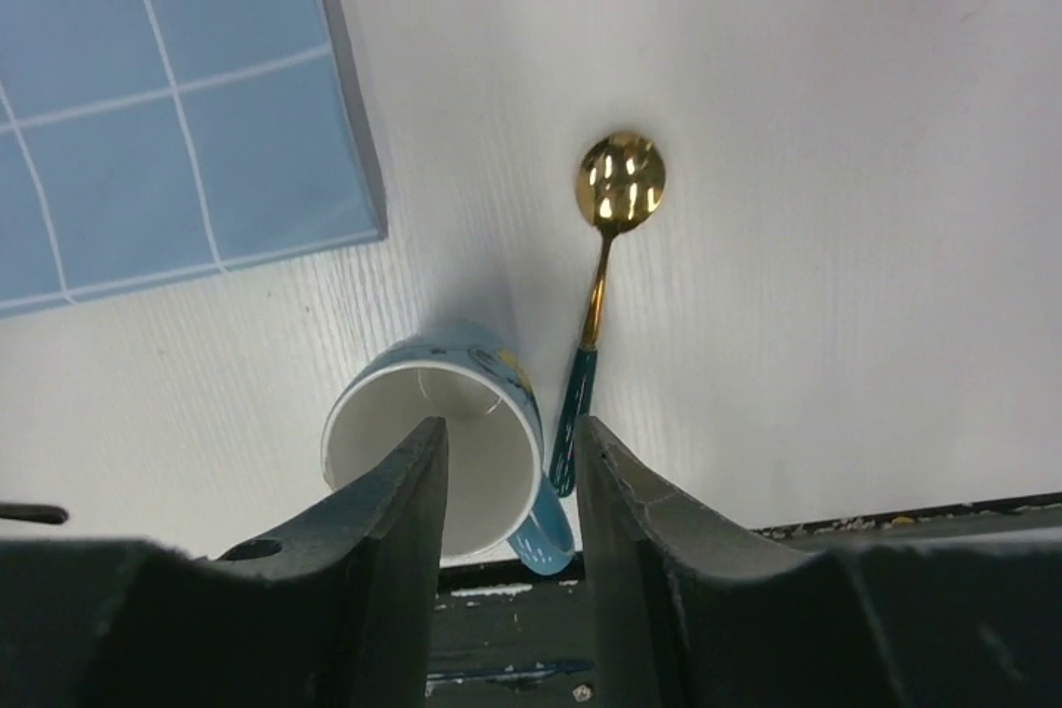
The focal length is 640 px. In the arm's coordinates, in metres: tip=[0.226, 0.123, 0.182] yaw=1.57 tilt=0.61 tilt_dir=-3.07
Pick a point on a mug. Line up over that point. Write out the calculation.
Mug: pixel (478, 376)
Where the gripper would land: (533, 293)
Gap right in the image: about -0.015 m
Gap up in the image: about -0.010 m
Image right, in the arm's axes = (cos(yaw), sin(yaw)) = (cos(1.57), sin(1.57)) = (0.001, 1.000)
Image up, in the arm's axes = (-sin(yaw), cos(yaw)) = (-1.000, 0.001)
Move = gap right * image right + gap up * image up = -0.015 * (0.001, 1.000) + (-0.010) * (-1.000, 0.001) = (0.010, -0.015) m
Goal = tip + move = (0.226, 0.123) + (0.010, -0.015) = (0.236, 0.108) m
Distance to move = sqrt(0.010^2 + (-0.015)^2) = 0.018 m
Already lined up (within 0.02 m)? 0.018 < 0.02, so yes
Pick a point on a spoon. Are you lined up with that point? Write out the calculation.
Spoon: pixel (621, 176)
Where the gripper would land: (533, 293)
Gap right in the image: about 0.040 m
Gap up in the image: about 0.056 m
Image right, in the arm's axes = (cos(yaw), sin(yaw)) = (cos(1.57), sin(1.57)) = (0.001, 1.000)
Image up, in the arm's axes = (-sin(yaw), cos(yaw)) = (-1.000, 0.001)
Move = gap right * image right + gap up * image up = 0.040 * (0.001, 1.000) + 0.056 * (-1.000, 0.001) = (-0.056, 0.040) m
Goal = tip + move = (0.226, 0.123) + (-0.056, 0.040) = (0.170, 0.163) m
Distance to move = sqrt((-0.056)^2 + 0.040^2) = 0.069 m
Lined up (within 0.02 m)? 0.069 >= 0.02, so no
